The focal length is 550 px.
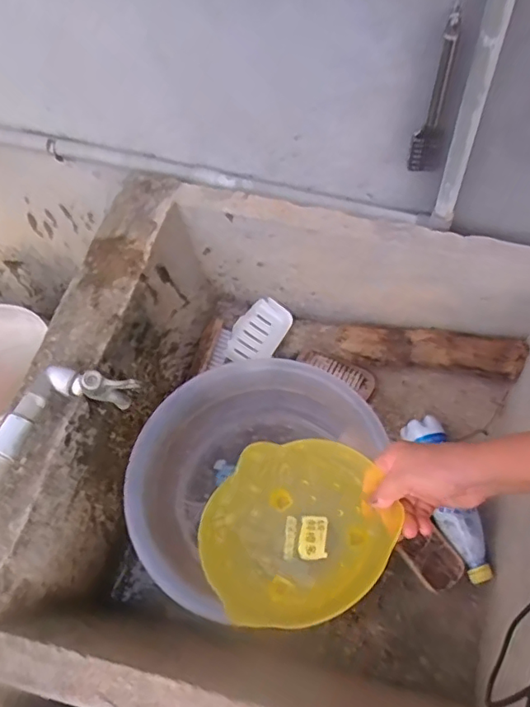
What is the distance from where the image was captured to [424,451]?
0.495 m

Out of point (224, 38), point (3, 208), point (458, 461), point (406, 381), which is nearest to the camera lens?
point (458, 461)

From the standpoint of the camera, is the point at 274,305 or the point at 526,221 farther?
the point at 274,305

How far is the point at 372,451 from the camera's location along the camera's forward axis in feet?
2.446

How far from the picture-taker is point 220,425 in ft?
2.794

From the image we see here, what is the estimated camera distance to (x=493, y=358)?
79.9 cm

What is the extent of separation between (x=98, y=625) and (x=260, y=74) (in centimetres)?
70.1

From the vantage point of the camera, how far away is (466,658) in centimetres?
67.9

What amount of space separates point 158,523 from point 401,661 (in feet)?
1.186

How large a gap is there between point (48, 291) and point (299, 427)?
0.867 metres

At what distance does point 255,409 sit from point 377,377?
20.3 centimetres

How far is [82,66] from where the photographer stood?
777mm

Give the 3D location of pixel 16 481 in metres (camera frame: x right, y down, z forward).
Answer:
(-0.279, 0.147, 0.652)

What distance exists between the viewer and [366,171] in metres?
0.782

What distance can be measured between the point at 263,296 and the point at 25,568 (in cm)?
51.8

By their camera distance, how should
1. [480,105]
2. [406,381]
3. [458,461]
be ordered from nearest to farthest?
[458,461]
[480,105]
[406,381]

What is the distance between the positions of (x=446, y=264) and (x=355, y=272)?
0.131 metres

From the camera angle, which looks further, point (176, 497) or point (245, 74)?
point (176, 497)

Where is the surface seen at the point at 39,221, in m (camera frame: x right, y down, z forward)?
(-0.437, -0.256, 1.151)

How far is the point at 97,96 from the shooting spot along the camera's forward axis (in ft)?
2.667

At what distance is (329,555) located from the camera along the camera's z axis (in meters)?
0.540

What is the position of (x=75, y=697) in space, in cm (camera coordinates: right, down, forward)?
(-19.0, 34.9, 56.4)
